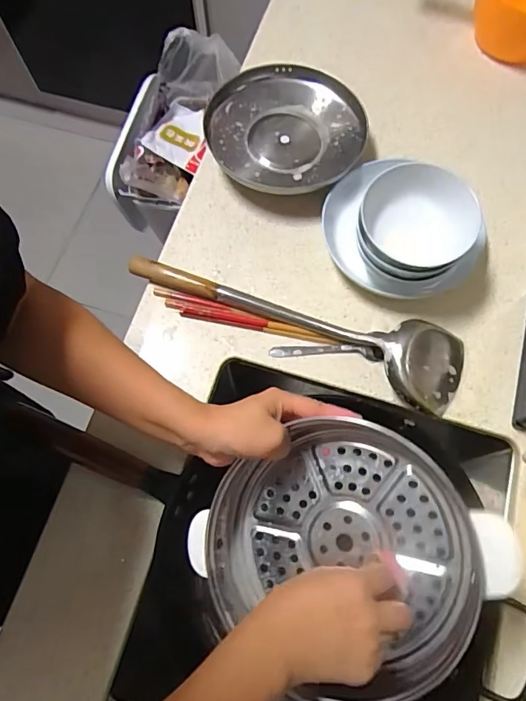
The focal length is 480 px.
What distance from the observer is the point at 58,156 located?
69.23 inches

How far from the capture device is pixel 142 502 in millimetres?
522

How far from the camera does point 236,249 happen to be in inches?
24.91

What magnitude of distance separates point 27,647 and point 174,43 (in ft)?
2.733

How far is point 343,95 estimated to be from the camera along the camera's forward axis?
665mm

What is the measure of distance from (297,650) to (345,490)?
0.477ft

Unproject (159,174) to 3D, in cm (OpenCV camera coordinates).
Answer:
(-17.3, -29.5, 81.3)

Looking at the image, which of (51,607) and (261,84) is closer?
(51,607)

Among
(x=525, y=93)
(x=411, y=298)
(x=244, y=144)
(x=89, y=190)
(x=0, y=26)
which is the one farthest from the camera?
(x=89, y=190)

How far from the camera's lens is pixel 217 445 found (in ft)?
1.291

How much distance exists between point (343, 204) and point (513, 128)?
300 millimetres

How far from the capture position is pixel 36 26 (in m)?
1.389

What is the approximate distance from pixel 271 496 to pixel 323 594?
12.6cm

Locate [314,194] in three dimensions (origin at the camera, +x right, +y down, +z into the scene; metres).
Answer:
(0.067, -0.204, 0.635)

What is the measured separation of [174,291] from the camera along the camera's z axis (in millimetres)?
602

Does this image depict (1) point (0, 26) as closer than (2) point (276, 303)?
No

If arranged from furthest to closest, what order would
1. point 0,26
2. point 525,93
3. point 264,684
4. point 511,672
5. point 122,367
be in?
point 0,26 → point 525,93 → point 511,672 → point 122,367 → point 264,684

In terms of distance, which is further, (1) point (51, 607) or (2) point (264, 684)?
(1) point (51, 607)

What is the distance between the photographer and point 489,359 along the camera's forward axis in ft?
1.909

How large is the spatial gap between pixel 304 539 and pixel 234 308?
0.274 meters

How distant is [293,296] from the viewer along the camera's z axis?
0.601m

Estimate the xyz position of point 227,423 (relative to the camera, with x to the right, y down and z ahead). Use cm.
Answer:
(-2.9, 6.0, 39.7)

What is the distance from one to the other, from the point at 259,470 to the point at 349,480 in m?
0.088
